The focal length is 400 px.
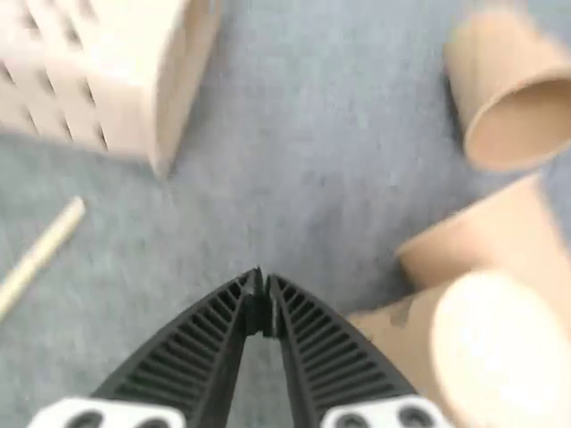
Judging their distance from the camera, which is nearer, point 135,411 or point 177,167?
point 135,411

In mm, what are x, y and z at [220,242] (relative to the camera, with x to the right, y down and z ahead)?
(-30, 16, 199)

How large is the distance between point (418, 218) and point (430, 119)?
0.07 metres

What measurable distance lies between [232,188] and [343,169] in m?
0.06

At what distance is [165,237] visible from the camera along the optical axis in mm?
196

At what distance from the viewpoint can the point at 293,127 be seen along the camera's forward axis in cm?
23.7

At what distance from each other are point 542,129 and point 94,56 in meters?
0.26

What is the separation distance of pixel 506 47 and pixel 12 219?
26.5 centimetres

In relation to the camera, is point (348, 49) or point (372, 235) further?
point (348, 49)

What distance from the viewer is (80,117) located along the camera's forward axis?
18.7 centimetres

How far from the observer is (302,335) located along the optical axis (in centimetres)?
10.0

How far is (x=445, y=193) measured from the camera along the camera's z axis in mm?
234

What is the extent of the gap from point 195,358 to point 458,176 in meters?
0.20

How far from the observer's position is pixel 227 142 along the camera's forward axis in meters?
0.23

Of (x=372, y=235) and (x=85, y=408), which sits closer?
(x=85, y=408)

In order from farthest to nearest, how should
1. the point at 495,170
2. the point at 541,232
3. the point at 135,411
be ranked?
the point at 495,170, the point at 541,232, the point at 135,411

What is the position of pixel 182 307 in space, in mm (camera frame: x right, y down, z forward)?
(-45, 44, 183)

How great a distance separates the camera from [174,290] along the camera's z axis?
18.5 centimetres

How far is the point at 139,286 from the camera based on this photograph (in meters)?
0.18

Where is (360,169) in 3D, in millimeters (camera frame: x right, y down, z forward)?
(45, -23, 232)

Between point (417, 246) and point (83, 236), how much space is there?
0.15m

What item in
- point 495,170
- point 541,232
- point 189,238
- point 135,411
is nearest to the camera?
point 135,411

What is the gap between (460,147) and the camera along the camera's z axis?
25.2cm
